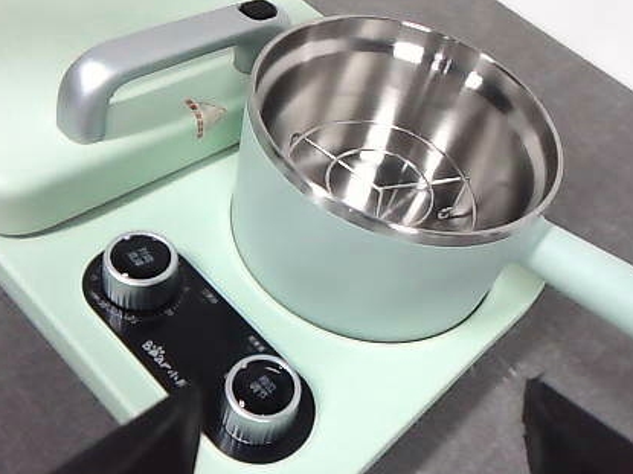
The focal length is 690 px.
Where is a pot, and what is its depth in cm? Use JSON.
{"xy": [401, 162], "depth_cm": 37.2}
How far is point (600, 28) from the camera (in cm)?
66.8
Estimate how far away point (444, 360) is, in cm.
34.5
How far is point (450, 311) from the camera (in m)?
0.339
